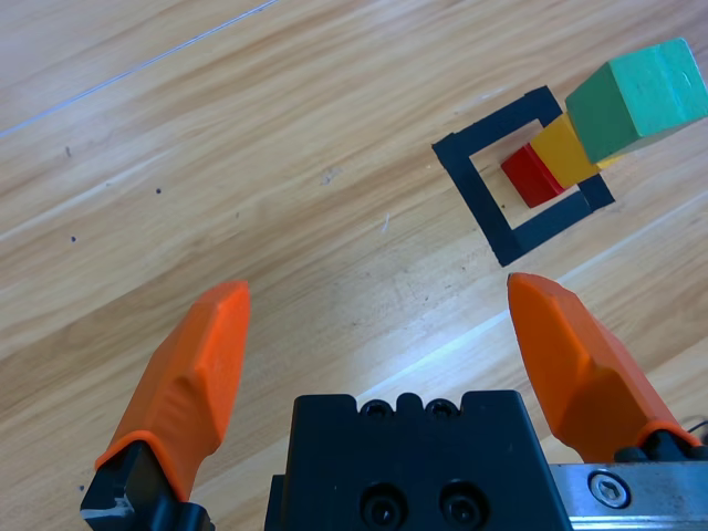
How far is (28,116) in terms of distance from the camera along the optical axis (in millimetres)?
309

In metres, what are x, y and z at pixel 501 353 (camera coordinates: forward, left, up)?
(0.309, -0.106, -0.060)

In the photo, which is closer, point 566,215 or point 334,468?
point 334,468

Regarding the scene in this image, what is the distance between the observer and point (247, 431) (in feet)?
0.973

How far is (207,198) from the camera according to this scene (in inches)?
12.21

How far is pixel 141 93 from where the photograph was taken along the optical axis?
1.032 feet

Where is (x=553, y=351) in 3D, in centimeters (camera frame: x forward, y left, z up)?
(11.0, -5.1, -2.1)

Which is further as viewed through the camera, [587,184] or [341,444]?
[587,184]

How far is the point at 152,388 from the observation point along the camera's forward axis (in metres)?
0.089

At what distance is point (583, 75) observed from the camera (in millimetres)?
331

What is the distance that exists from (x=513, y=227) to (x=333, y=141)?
0.146m

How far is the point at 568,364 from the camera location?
4.02 inches

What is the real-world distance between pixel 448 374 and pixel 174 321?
19.5 centimetres

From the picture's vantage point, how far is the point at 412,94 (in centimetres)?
32.4

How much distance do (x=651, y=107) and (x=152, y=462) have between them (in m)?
0.242

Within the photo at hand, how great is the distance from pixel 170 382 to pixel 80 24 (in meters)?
0.346

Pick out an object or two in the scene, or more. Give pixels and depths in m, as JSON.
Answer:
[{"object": "green cube", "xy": [637, 99], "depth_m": 0.202}]
